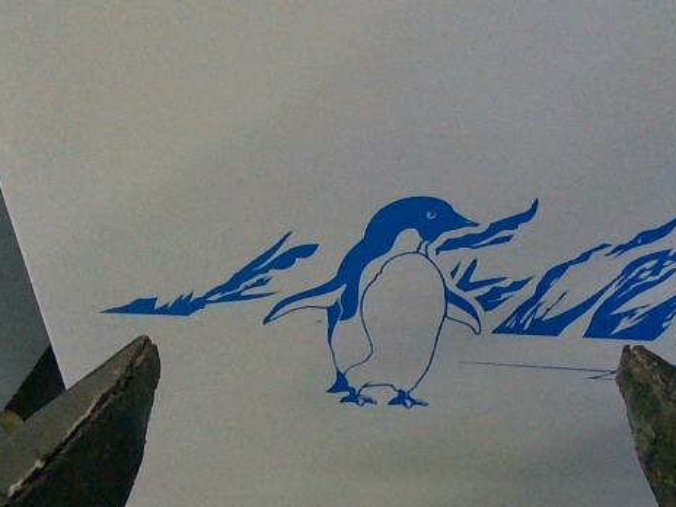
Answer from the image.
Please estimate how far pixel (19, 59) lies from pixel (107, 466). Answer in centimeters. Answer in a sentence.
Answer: The direct distance between pixel (19, 59) and pixel (107, 466) works out to 20 centimeters.
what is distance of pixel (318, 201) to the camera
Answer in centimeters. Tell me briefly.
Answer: The range from the camera to pixel (318, 201) is 25 centimeters.
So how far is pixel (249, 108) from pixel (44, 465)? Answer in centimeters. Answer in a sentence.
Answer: In the real scene, pixel (249, 108) and pixel (44, 465) are separated by 18 centimeters, point to point.
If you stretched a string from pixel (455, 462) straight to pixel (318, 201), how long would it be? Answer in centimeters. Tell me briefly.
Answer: The distance of pixel (455, 462) from pixel (318, 201) is about 18 centimeters.
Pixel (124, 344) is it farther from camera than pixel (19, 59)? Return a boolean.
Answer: True
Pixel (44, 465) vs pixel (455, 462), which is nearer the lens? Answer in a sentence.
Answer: In the depth comparison of pixel (44, 465) and pixel (455, 462), the closer one is pixel (44, 465).
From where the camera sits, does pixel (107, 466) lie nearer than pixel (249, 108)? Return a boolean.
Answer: True
